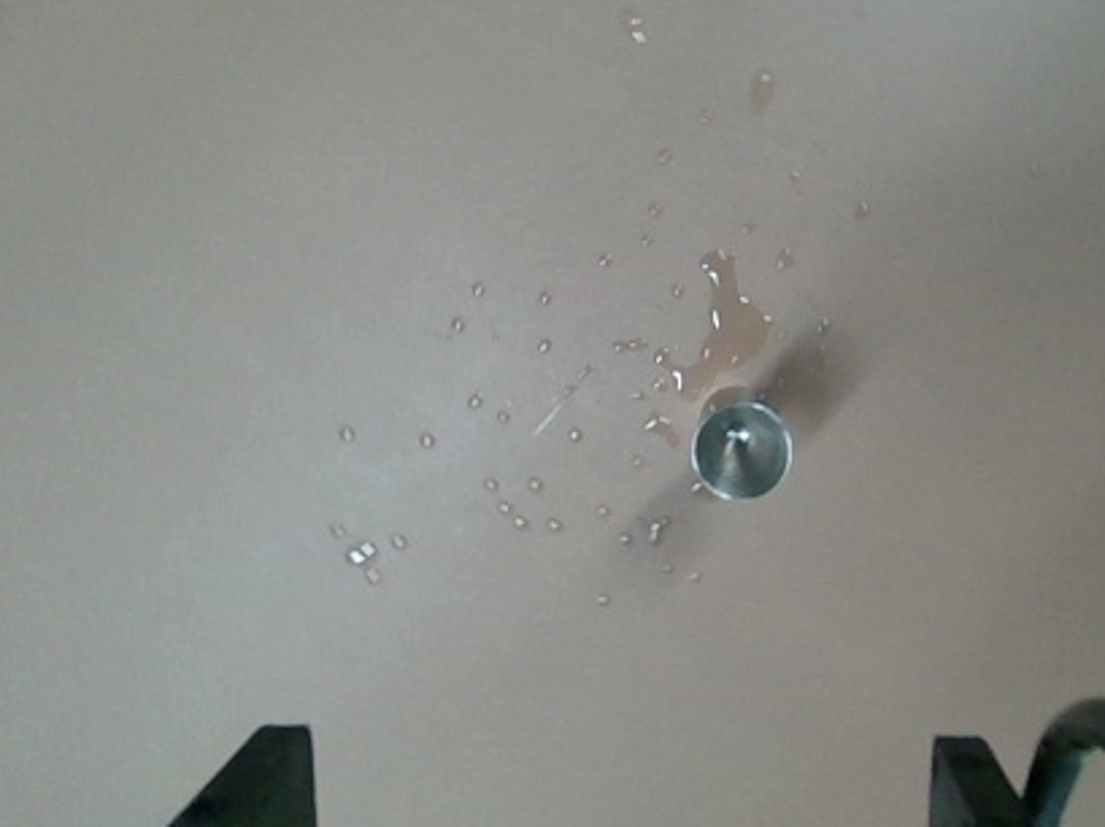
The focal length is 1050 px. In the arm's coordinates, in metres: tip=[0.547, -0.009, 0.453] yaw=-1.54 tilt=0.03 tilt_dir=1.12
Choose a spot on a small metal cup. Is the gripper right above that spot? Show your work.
Small metal cup: at (744, 447)
Where the gripper would land: (694, 437)
Gap right in the picture ≈ 0.028 m
Gap up in the picture ≈ 0.007 m
Picture right, in the arm's axes = (cos(yaw), sin(yaw)) = (cos(-1.54), sin(-1.54)) = (0.031, -1.000)
Picture up, in the arm's axes = (-sin(yaw), cos(yaw)) = (1.000, 0.031)
Move = gap right · picture right + gap up · picture up = 0.028 · (0.031, -1.000) + 0.007 · (1.000, 0.031) = (0.008, -0.028) m
New position = tip + move = (0.547, -0.009) + (0.008, -0.028) = (0.555, -0.037) m
Distance to move = √(0.008² + (-0.028)²) = 0.029 m
Lined up (within 0.02 m)? 0.029 ≥ 0.02, so no
